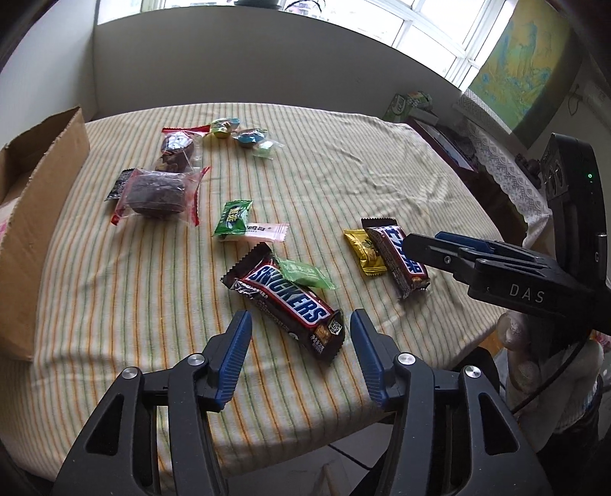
Q: Compute the depth of the surface at 107,282 in camera coordinates. Answer in cm.
A: The surface at 107,282 sits about 12.3 cm away.
Q: Now determine: the surface at 329,61 or the surface at 276,214, which is farther from the camera?
A: the surface at 329,61
Q: The surface at 107,175 or the surface at 298,363, farther from camera?
A: Farther: the surface at 107,175
Q: Find the distance between the surface at 398,330 and the surface at 424,157. Answer in cm.
A: About 34.2 cm apart.
